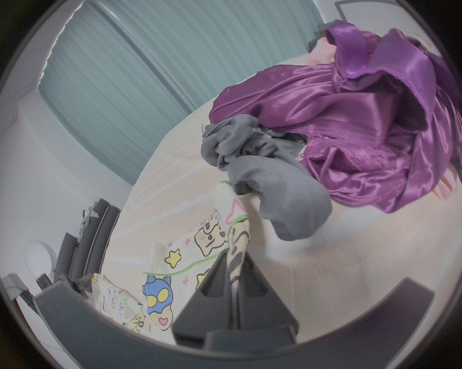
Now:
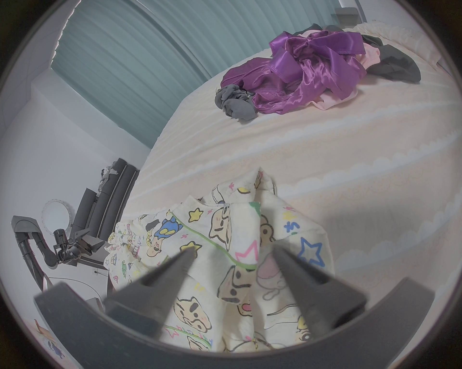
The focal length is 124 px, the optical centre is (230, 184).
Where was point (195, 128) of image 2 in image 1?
[170, 196]
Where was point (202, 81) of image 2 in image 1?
[186, 113]
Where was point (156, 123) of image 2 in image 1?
[139, 159]
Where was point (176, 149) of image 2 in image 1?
[144, 233]
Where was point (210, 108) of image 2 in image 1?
[192, 158]
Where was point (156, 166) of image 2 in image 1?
[122, 247]
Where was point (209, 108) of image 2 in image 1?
[191, 156]
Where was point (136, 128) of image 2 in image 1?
[118, 165]
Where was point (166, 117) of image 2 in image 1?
[149, 153]
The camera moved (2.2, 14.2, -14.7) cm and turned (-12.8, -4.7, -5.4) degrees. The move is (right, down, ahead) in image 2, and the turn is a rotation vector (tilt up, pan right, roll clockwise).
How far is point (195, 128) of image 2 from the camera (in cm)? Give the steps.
Same point in image 1: (170, 196)
Lens distortion: too large to triangulate
Depth ≈ 36.7 cm
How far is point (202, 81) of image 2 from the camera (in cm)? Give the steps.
Same point in image 1: (186, 113)
Lens distortion: too large to triangulate
Depth ≈ 113.1 cm
